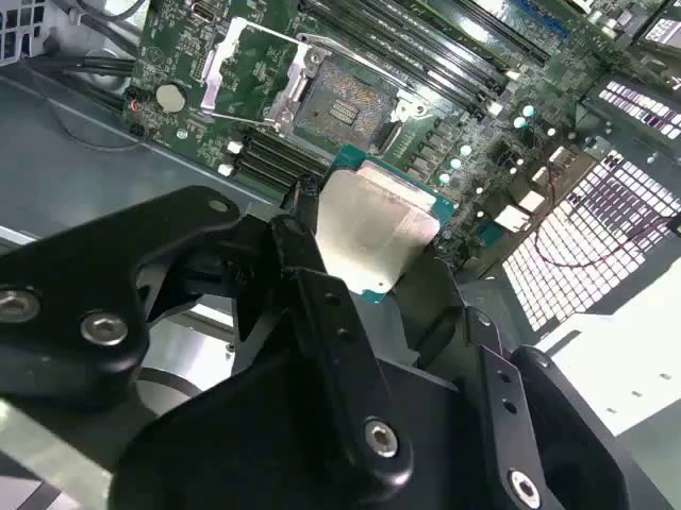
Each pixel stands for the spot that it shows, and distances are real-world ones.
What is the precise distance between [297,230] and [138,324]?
0.178 feet

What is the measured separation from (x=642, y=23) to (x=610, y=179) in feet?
0.308

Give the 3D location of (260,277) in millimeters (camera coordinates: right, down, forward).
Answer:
(-20, 6, 107)

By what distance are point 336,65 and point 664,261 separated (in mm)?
224

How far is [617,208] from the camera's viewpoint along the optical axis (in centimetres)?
25.5

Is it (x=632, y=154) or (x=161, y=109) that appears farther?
(x=161, y=109)

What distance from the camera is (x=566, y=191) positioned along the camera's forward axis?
30.0cm

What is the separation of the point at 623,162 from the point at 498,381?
0.246m

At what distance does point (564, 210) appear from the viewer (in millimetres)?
296

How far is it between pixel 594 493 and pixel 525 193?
10.38 inches

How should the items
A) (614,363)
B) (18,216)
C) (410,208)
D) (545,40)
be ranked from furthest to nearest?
(545,40) > (614,363) > (18,216) > (410,208)

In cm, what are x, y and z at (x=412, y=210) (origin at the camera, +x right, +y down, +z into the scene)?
(2.5, -1.4, 14.1)

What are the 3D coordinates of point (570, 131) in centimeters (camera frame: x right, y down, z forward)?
(17.2, -9.0, 30.9)

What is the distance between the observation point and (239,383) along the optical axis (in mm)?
68

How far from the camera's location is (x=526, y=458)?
0.235ft

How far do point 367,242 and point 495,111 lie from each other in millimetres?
190

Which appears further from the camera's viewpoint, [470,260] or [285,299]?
[470,260]

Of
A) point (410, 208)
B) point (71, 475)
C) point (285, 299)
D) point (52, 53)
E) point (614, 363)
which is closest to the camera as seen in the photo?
point (71, 475)

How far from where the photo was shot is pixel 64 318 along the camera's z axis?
0.190 feet

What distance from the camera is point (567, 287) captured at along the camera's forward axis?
26.6 centimetres

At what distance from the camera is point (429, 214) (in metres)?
0.142

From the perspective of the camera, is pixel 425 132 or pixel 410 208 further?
pixel 425 132

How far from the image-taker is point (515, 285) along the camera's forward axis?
31.1cm
